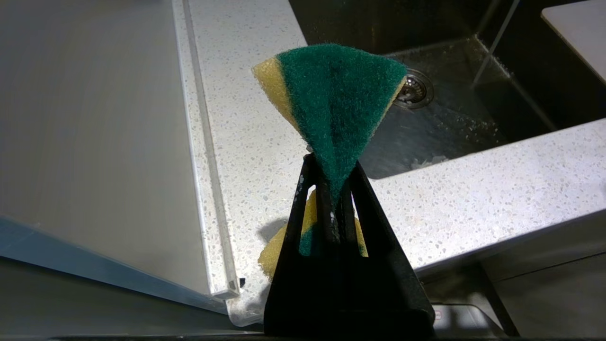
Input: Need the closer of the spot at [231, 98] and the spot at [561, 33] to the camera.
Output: spot at [231, 98]
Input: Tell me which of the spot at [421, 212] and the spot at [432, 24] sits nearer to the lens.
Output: spot at [421, 212]
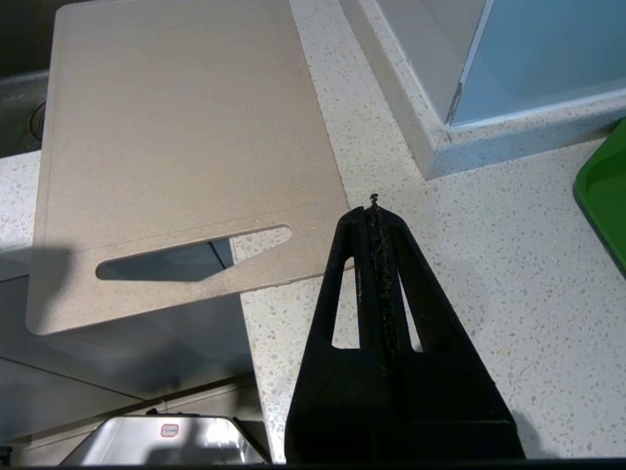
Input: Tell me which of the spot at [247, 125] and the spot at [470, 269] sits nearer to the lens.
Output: spot at [470, 269]
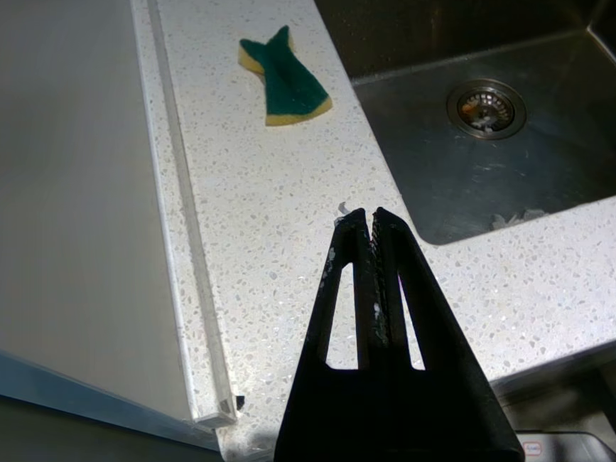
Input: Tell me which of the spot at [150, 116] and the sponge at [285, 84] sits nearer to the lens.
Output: spot at [150, 116]
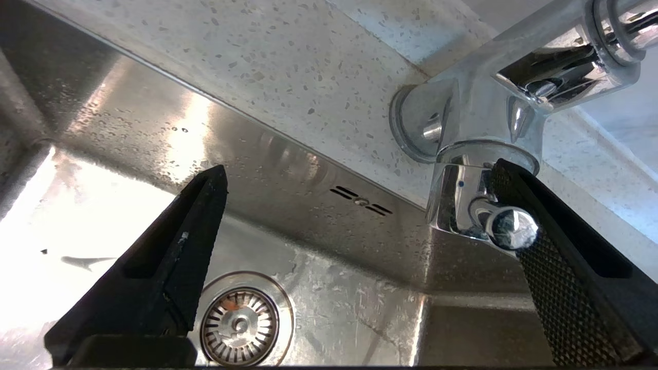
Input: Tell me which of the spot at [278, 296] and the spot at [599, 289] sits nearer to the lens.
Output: spot at [599, 289]
